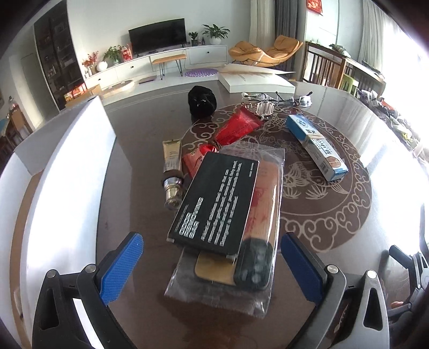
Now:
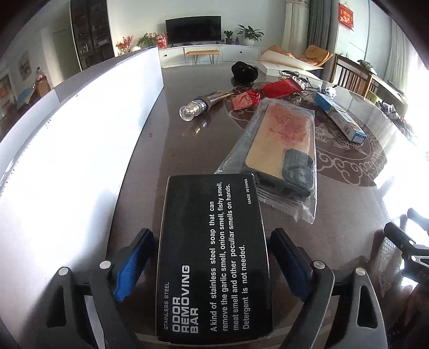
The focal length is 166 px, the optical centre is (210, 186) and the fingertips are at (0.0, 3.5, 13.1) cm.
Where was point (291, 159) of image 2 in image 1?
[245, 258]
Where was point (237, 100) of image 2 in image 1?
[193, 163]
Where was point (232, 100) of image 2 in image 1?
[187, 162]
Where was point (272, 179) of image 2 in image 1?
[224, 285]
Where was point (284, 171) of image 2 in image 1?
[236, 275]
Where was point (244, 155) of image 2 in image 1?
[193, 265]
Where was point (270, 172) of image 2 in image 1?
[220, 279]
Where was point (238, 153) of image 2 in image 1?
[186, 264]
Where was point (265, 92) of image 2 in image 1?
[221, 142]
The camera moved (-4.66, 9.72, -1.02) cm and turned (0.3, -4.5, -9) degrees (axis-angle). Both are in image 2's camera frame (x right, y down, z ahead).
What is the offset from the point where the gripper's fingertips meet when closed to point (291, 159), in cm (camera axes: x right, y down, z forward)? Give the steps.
Same point in image 1: (245, 258)
Lens distortion: too large to triangulate
Estimated depth ~ 15.0 cm
Right of the camera ~ 8.1 cm
Down from the camera ~ -2.7 cm
From the fingertips = (right, down, depth) - fingertips = (8.1, -2.7, 15.0) - (0.0, 3.5, 13.1) = (8.1, -6.2, 1.9) cm
Would closing now pinch that exact spot? no
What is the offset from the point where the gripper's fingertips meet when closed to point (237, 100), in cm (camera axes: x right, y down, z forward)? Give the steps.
Same point in image 1: (193, 163)
Lens distortion: too large to triangulate
Estimated depth ~ 22.9 cm
Right of the camera ~ 4.3 cm
Down from the camera ~ -13.2 cm
From the fingertips = (right, down, depth) - fingertips = (4.3, -13.2, 22.9) - (0.0, 3.5, 13.1) = (4.3, -16.7, 9.8) cm
Would closing now pinch that exact spot? no
